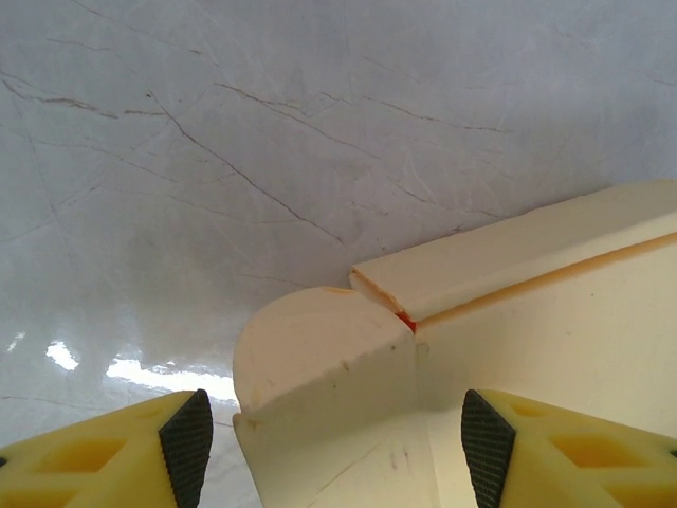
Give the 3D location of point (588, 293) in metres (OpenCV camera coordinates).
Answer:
(0.065, 0.010, 0.105)

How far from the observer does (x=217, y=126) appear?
111 millimetres

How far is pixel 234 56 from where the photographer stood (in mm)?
108

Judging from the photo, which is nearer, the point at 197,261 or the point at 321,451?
the point at 321,451

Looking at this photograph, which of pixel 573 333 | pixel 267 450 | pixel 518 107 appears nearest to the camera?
pixel 267 450

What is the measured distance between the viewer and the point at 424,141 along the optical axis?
0.410ft

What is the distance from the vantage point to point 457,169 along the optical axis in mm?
129

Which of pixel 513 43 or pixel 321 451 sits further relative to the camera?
pixel 513 43

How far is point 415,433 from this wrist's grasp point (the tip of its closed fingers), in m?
0.02

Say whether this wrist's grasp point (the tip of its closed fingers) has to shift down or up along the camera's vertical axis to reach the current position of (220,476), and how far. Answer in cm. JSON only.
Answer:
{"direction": "down", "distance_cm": 3.7}

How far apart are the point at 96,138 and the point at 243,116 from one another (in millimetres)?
37

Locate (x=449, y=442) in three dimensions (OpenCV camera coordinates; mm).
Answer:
(29, 47, 103)

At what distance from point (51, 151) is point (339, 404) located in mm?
93

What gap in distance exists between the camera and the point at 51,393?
4.55 inches

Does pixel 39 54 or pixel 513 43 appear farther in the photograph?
pixel 513 43

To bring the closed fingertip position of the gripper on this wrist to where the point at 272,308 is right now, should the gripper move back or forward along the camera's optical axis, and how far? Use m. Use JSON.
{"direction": "forward", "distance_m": 0.026}

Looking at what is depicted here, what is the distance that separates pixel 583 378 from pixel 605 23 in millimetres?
110

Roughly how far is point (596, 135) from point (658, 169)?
31mm

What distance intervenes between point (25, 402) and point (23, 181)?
61 mm

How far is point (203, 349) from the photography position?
4.85 inches

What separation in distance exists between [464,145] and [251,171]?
6.6 centimetres

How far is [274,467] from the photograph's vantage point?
0.280 feet

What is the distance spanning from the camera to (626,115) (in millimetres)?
139

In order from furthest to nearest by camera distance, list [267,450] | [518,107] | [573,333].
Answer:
1. [518,107]
2. [573,333]
3. [267,450]

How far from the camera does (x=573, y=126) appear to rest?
0.445 feet

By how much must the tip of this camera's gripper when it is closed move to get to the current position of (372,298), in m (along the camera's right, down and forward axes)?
(0.010, -0.024, 0.017)

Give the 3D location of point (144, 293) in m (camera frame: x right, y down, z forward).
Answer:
(-0.053, 0.011, 0.116)
